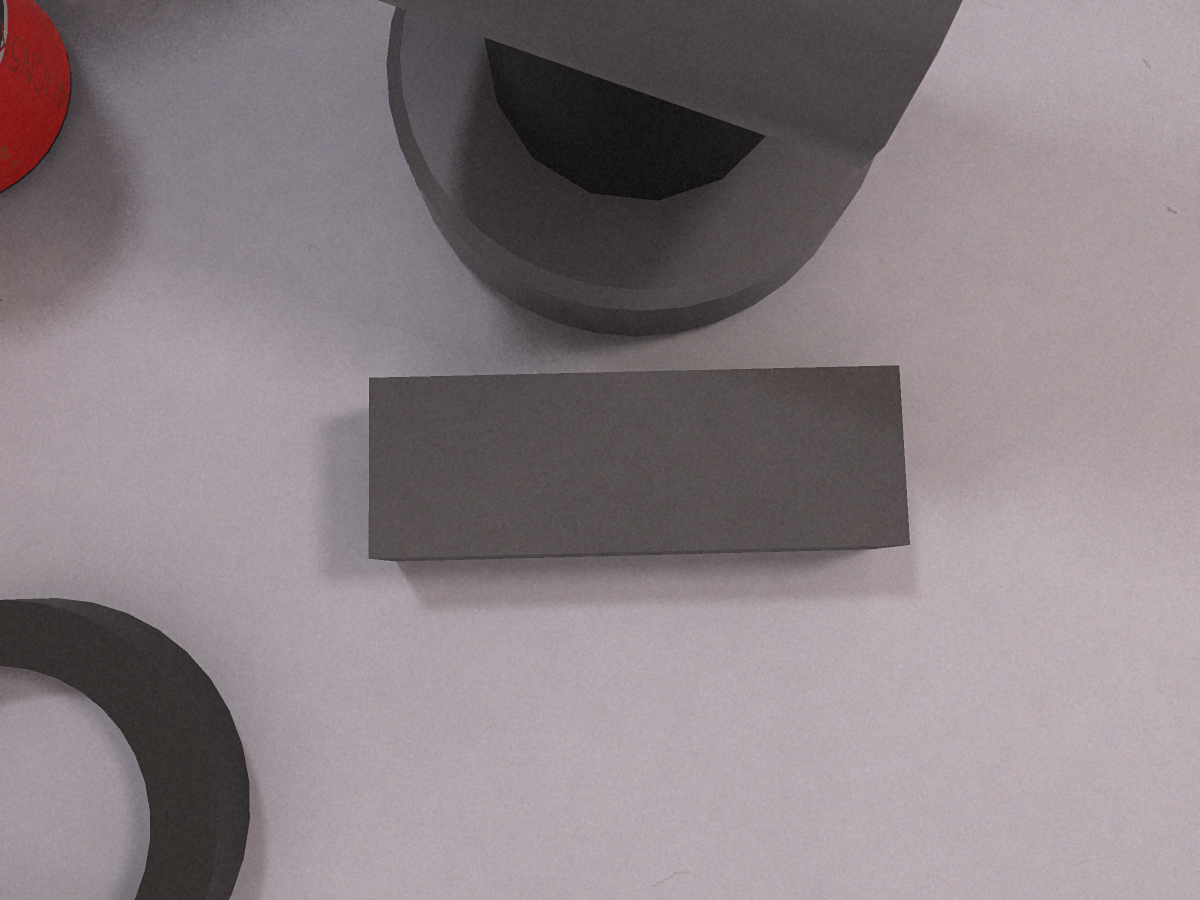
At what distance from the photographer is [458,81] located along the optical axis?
0.259m

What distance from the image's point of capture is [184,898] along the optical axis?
0.807 feet

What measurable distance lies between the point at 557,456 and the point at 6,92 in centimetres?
16.1

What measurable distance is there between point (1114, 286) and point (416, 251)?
0.187m

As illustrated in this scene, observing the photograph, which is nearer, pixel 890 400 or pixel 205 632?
pixel 890 400

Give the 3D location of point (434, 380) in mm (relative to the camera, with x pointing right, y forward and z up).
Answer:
(-38, 250, 16)

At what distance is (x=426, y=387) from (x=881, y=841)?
0.525ft

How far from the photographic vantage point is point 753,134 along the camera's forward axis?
244 mm

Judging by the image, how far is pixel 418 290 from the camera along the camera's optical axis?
288mm

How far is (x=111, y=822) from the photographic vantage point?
27.1 cm

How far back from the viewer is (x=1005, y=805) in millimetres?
273

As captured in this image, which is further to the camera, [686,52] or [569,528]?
[569,528]

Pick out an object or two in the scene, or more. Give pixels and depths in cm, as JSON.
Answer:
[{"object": "block", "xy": [636, 463], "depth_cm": 24.9}]

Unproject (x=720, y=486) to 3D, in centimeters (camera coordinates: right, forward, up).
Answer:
(2.8, 24.8, -0.8)

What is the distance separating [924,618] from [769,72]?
16.9cm

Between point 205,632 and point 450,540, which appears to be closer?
point 450,540

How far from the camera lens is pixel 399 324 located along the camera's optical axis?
287mm

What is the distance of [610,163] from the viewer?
0.236 m
